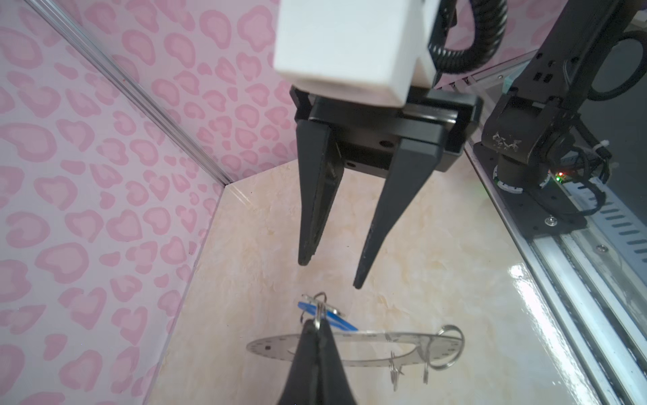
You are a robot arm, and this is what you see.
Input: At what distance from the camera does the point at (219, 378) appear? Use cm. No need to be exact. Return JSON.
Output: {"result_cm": 42}
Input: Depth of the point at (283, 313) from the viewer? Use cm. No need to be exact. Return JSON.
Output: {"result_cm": 44}
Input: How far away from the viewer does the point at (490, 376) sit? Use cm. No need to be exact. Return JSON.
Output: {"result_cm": 27}
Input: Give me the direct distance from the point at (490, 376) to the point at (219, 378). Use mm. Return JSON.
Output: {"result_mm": 433}
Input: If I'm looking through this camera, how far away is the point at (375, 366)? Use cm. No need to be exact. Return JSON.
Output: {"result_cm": 33}
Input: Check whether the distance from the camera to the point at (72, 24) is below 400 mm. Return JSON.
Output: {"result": false}
